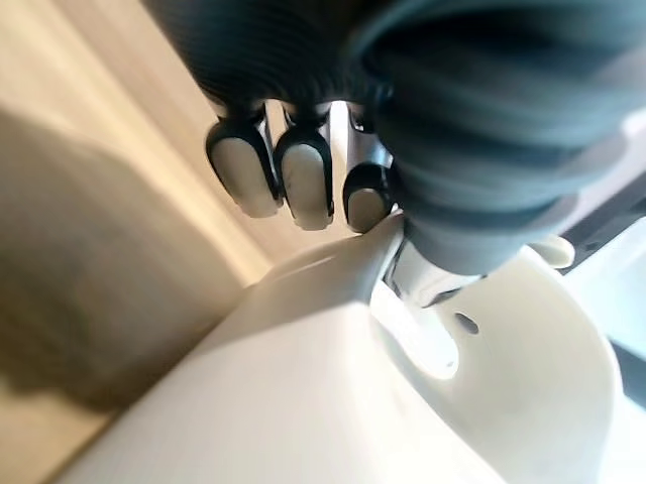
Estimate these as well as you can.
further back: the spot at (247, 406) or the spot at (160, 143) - The spot at (160, 143)
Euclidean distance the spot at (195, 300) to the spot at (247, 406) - 3.1 in
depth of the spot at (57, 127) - 4.4 in
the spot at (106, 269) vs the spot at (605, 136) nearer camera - The spot at (605, 136)
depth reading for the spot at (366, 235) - 4.0 in
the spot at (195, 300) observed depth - 5.5 in
